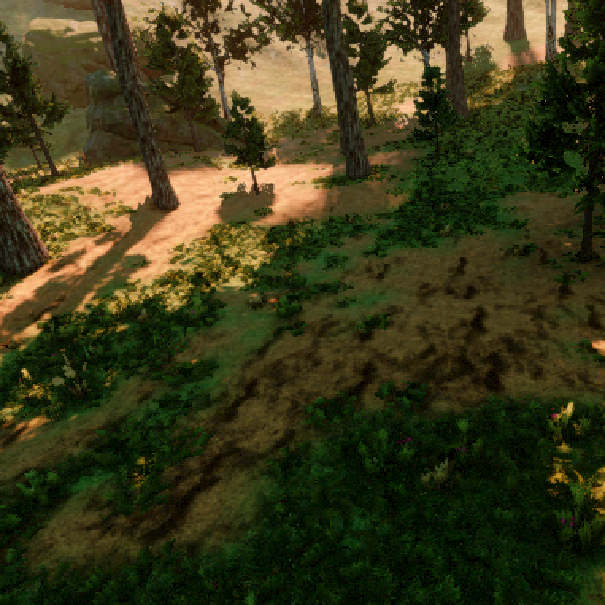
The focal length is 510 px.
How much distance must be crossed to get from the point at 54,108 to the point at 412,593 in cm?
2664

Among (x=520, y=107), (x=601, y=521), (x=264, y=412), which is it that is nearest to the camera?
(x=601, y=521)

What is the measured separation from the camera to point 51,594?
18.6 feet

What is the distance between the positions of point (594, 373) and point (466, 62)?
35.2 meters

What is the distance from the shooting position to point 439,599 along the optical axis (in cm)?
432

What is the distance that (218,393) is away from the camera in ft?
30.2

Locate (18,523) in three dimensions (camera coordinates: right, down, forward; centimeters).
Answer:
(-379, 301, 699)

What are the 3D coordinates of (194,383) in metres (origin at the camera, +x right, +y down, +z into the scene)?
(-2.00, 1.59, 9.79)

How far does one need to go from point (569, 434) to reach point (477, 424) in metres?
1.14

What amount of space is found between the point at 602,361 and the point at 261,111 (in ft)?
111

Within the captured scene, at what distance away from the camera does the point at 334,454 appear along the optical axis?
21.7 feet

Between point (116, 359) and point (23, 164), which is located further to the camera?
point (23, 164)

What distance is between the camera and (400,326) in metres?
9.84

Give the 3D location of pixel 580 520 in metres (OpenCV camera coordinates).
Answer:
(2.75, 2.15, 4.53)

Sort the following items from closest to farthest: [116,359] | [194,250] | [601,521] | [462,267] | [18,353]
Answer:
[601,521] → [116,359] → [18,353] → [462,267] → [194,250]

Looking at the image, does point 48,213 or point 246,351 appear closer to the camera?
point 246,351

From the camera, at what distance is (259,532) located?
5794 millimetres

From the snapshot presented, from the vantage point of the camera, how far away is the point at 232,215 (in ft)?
64.1

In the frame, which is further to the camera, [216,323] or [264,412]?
[216,323]

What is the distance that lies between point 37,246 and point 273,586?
14178mm

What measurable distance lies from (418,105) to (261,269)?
37.2 ft

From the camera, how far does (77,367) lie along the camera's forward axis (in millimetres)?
11445

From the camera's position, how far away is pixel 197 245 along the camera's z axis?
1709 centimetres
